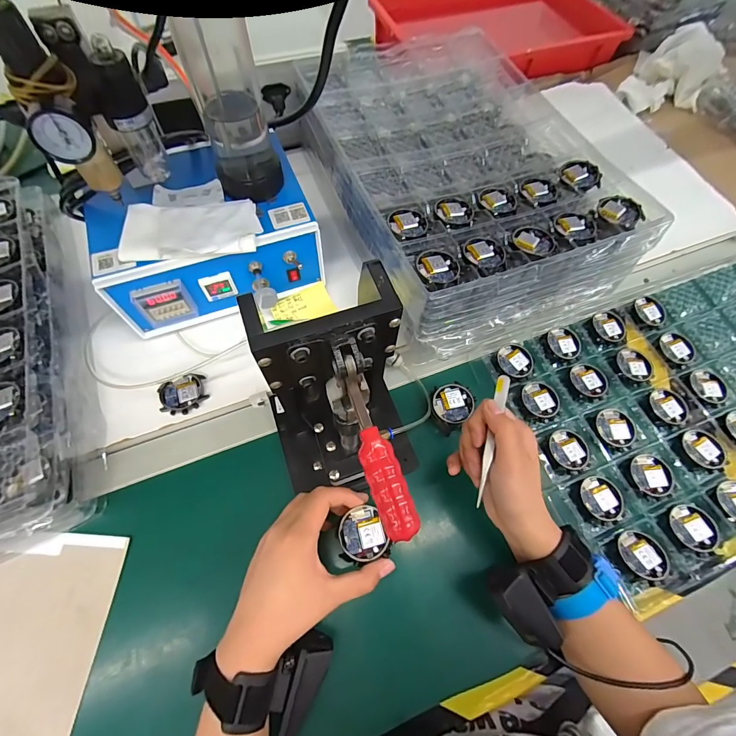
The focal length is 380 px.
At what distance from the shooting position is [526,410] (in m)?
0.432

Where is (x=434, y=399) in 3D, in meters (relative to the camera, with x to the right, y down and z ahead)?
(0.074, 0.035, 0.419)

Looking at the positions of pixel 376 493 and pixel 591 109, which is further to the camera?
pixel 591 109

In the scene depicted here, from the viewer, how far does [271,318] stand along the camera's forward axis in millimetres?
467

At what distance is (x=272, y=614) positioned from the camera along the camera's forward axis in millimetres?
280

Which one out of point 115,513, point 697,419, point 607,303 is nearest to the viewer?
point 115,513

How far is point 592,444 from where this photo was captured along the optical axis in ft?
1.374

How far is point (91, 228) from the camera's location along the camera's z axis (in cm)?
39.5

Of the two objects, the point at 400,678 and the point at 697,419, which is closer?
the point at 400,678

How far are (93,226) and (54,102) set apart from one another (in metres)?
0.135

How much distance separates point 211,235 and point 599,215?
42.0cm

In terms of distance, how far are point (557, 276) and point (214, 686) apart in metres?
0.471

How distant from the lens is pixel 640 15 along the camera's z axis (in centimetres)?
69.5

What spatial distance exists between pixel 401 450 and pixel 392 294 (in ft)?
0.701

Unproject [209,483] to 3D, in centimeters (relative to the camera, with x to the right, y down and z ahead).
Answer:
(-17.1, 12.4, 40.4)

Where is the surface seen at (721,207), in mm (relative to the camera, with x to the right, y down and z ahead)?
(547, -248, 581)

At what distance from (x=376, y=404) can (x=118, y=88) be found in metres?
0.363

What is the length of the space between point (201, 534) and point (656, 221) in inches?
23.36

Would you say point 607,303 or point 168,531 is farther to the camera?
point 607,303

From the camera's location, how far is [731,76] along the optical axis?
0.720 m

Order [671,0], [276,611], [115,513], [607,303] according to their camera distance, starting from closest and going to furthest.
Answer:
1. [276,611]
2. [115,513]
3. [607,303]
4. [671,0]

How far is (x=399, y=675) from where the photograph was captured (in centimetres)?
34.8

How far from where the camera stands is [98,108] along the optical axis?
30.9 cm
